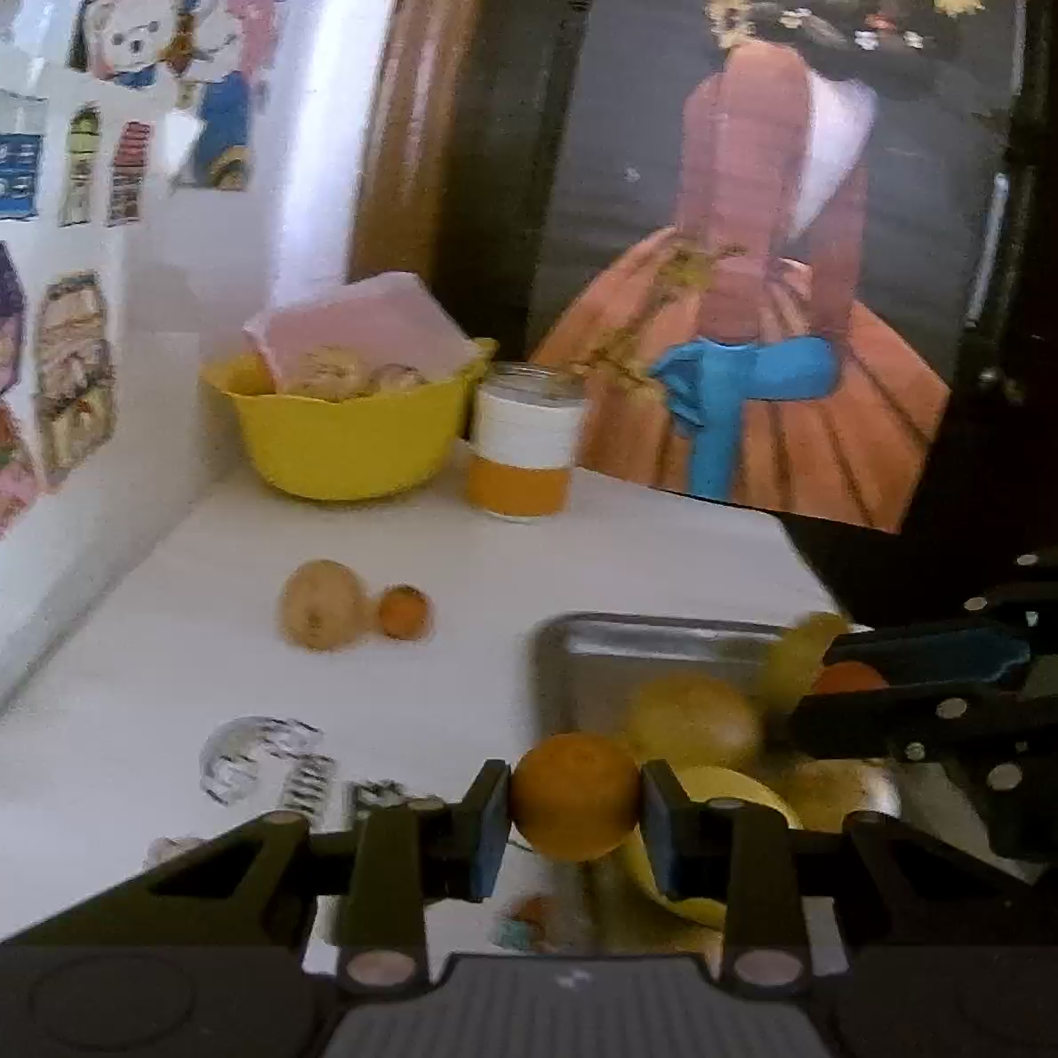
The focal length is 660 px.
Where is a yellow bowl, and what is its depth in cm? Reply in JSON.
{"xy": [364, 447], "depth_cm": 41.0}
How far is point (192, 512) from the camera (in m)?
0.411
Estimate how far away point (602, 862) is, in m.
0.234
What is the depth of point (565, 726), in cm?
29.0
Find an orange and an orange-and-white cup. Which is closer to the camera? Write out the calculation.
Orange: at (576, 788), depth ≈ 14.2 cm
Orange-and-white cup: at (526, 407), depth ≈ 43.7 cm
Comparison: 14.2 < 43.7
Closer: orange
